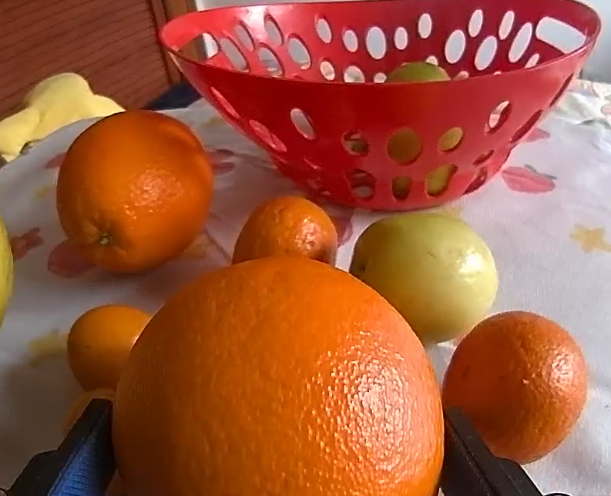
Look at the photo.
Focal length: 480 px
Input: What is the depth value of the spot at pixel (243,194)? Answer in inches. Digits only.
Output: 11.1
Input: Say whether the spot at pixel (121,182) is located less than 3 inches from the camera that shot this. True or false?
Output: false
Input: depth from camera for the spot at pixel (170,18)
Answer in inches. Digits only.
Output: 46.4
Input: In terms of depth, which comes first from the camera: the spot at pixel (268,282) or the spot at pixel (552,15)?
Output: spot at pixel (268,282)
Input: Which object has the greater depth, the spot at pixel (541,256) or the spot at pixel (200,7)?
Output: spot at pixel (200,7)
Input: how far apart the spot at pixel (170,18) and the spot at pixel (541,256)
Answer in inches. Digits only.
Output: 49.7
